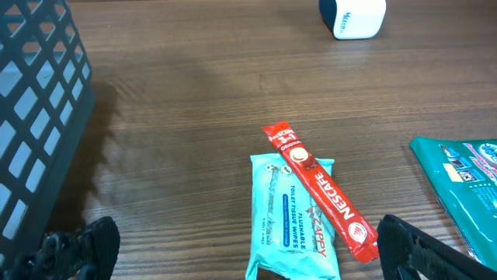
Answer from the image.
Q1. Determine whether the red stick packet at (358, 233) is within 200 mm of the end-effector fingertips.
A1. Yep

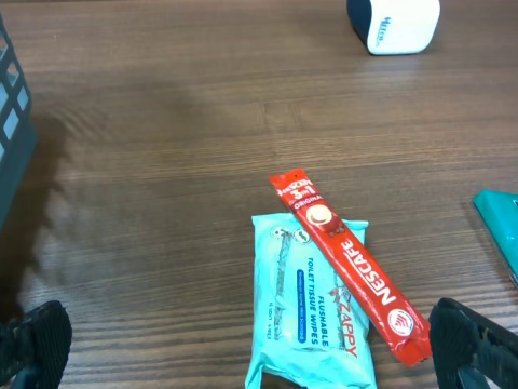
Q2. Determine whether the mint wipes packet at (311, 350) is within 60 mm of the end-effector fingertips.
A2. Nope

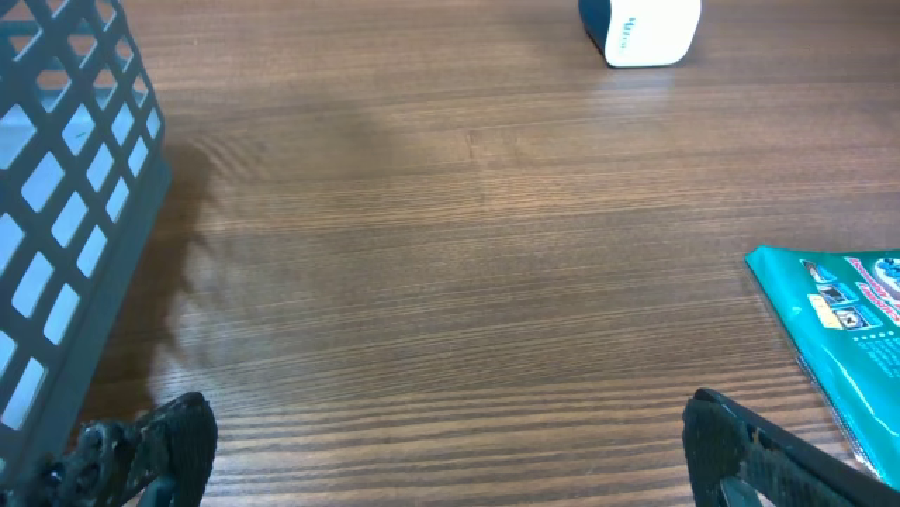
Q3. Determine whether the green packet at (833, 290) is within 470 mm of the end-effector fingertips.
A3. Yep

